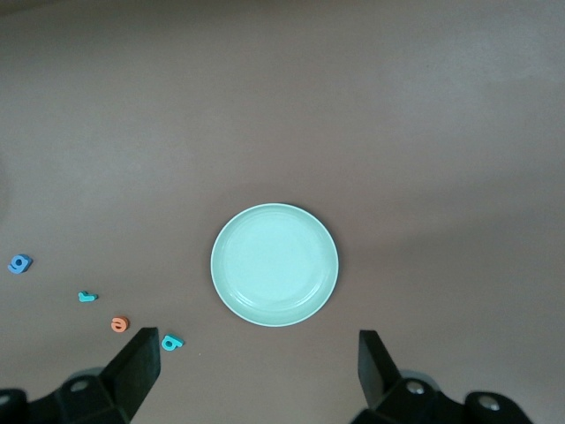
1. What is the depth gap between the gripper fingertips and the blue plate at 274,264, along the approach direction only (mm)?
About 382 mm along the axis.
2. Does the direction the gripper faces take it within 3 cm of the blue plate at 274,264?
Nope
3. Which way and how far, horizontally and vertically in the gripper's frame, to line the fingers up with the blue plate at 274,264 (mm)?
Move the gripper 3 mm to the left and 67 mm down.
